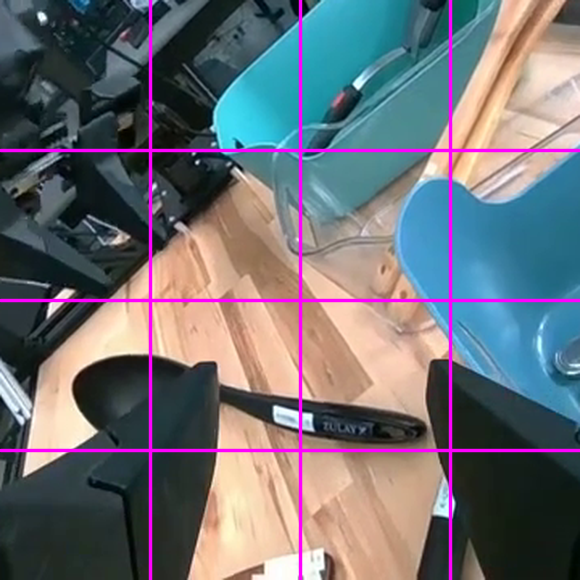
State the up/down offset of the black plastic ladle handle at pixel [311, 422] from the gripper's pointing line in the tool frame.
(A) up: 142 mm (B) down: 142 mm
(B) down: 142 mm
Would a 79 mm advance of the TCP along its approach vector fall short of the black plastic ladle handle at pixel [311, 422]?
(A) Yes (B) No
(A) Yes
